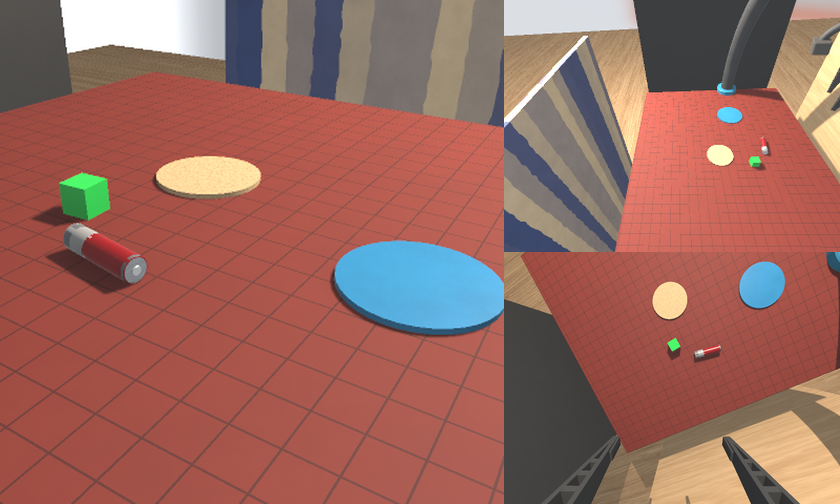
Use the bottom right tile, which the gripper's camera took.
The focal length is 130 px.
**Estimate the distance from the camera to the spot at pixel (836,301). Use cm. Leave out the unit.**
31.1

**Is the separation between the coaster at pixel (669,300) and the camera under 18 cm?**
No

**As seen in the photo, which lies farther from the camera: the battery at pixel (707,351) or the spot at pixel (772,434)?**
spot at pixel (772,434)

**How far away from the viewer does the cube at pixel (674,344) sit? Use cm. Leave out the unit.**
33.8

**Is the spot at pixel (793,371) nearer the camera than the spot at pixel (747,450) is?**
Yes

